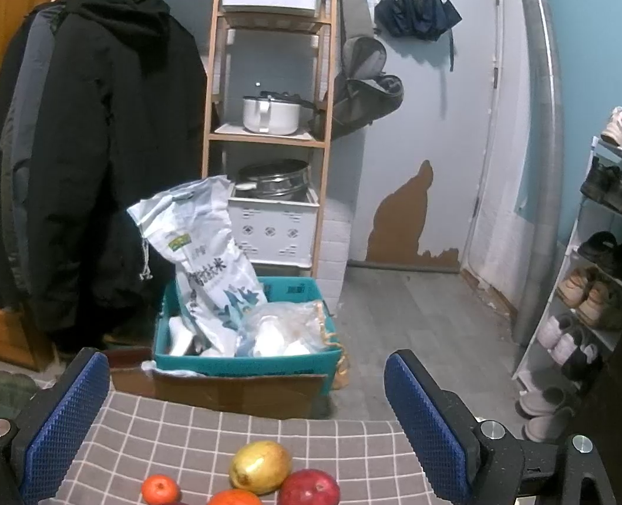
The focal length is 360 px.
Distance of pixel 103,495 from the lens? I need it in mm. Approximately 302 millimetres.
In terms of depth, which comes first from the camera: pixel 362,314 or pixel 202,112? Pixel 202,112 is nearer.
What depth does the camera see pixel 491,6 at? I need it in mm. About 1385 millimetres from the camera.
How far from pixel 362,314 is pixel 476,372? I need it in mm. Just about 530 millimetres.
I want to know how far pixel 476,372 is from the camera. I need it in mm. The depth is 1193 millimetres.
